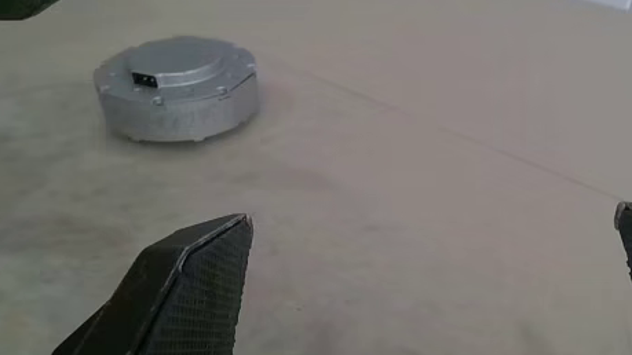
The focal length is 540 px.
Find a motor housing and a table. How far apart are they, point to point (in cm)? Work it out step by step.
Motor housing: at (175, 87), depth: about 29.8 cm
Table: at (504, 271), depth: about 23.5 cm
Gap across the image: about 19.2 cm
Depth gap = 29.8 - 23.5 = 6.3 cm
Straight-line distance = sqrt(gap across the image^2 + depth gap^2) = sqrt(19.2^2 + 6.3^2) = 20.2 cm
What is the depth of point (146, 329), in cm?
6.3
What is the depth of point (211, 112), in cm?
30.5
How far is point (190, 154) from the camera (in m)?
0.305
